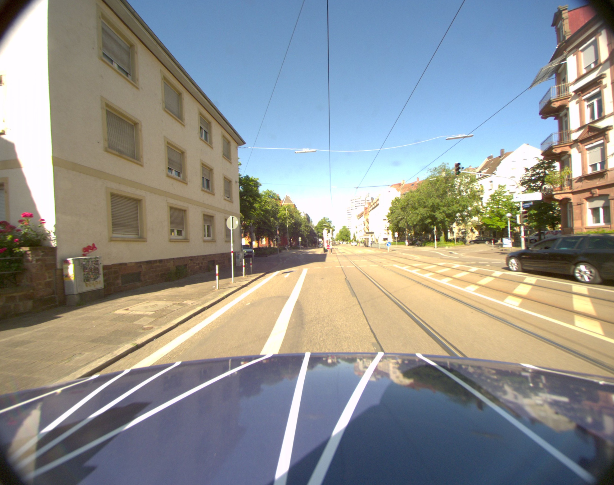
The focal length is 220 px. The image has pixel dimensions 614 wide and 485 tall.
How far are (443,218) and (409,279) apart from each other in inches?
1115

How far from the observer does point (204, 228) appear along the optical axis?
1303 centimetres

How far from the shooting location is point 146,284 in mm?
8529

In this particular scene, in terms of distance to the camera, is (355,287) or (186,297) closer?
(186,297)

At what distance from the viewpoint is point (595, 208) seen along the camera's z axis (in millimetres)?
15276

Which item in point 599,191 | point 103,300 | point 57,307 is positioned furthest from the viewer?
point 599,191

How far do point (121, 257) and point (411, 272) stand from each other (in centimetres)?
1288

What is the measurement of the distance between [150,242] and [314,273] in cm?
821

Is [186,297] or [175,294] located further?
[175,294]

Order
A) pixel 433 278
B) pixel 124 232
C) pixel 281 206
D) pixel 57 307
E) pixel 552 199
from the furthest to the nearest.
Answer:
pixel 281 206, pixel 552 199, pixel 433 278, pixel 124 232, pixel 57 307

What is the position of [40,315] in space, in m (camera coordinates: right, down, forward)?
(-6.72, 1.77, 5.40)

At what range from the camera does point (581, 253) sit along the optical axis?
6.56 meters

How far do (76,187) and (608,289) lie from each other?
15092 millimetres

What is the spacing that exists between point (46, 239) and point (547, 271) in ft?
50.5

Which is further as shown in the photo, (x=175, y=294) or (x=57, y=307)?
(x=175, y=294)

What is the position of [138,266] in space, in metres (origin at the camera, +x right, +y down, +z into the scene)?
(-6.47, 0.80, 8.22)

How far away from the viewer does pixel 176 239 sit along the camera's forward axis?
10.7 m

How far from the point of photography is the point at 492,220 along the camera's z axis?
43.9m

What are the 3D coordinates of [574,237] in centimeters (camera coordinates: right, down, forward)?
(2039, -55, 1653)

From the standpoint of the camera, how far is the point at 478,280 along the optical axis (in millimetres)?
8701

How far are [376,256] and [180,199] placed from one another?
69.0ft

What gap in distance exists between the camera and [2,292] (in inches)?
208

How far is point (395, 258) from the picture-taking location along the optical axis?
2140 cm
